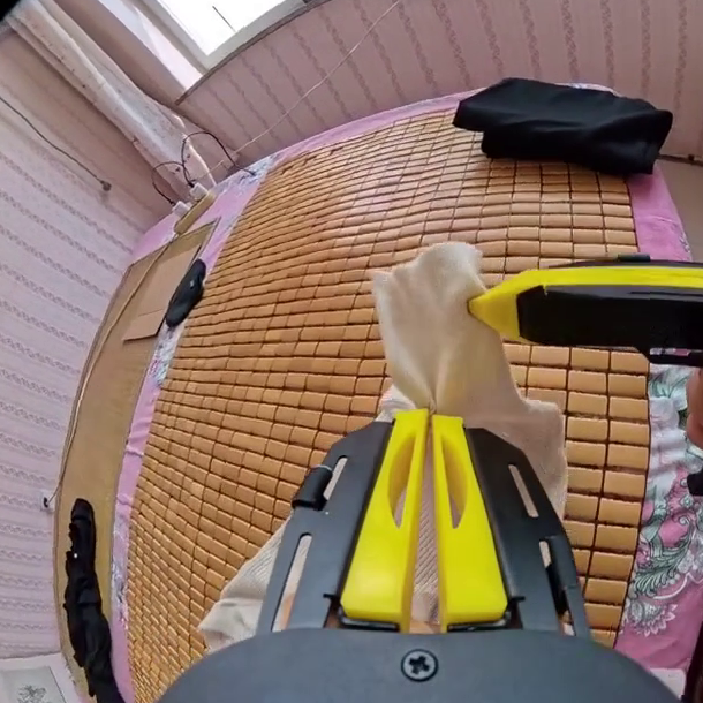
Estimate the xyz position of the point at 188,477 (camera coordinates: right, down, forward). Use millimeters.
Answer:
(-325, 222, 566)

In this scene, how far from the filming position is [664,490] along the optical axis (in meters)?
0.193

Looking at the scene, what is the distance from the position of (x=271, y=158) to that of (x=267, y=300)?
2.254 ft

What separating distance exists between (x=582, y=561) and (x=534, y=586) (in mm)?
275

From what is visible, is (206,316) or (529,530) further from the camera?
(206,316)

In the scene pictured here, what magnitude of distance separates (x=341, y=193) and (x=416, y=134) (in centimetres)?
22.1

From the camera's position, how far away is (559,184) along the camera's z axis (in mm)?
404

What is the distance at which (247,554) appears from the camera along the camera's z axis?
42.0 centimetres

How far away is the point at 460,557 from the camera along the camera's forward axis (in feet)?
0.198

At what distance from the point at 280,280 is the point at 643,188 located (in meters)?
0.647

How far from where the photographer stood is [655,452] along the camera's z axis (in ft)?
0.698

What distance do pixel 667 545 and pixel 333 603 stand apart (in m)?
0.345

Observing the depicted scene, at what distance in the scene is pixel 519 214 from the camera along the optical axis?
0.417 metres

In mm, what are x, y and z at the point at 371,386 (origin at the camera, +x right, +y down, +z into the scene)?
(26, 45, 421)

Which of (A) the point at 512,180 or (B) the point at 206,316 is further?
(B) the point at 206,316

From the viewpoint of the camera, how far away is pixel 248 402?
0.546 metres

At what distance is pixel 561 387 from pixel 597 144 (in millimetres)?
382

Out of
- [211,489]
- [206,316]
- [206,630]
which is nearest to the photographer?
[206,630]

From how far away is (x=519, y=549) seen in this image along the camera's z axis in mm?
58

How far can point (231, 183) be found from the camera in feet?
3.647

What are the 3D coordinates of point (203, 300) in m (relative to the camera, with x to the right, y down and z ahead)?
(-0.374, -0.135, 0.795)

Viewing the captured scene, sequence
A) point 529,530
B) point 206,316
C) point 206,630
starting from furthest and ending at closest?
point 206,316, point 206,630, point 529,530

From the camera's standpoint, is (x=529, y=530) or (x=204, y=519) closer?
(x=529, y=530)
